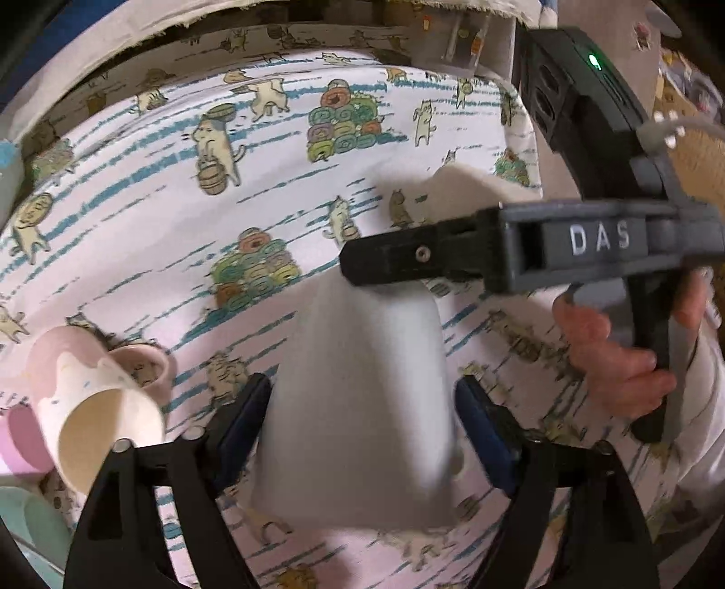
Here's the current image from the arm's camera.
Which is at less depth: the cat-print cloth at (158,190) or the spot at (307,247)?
The cat-print cloth at (158,190)
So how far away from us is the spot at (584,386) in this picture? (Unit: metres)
0.155 metres
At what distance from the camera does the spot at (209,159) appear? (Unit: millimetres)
134 millimetres
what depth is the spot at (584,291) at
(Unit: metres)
0.102 metres
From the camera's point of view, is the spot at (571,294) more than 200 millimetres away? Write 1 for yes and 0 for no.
0
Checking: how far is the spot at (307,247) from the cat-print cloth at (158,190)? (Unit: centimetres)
13.6 centimetres
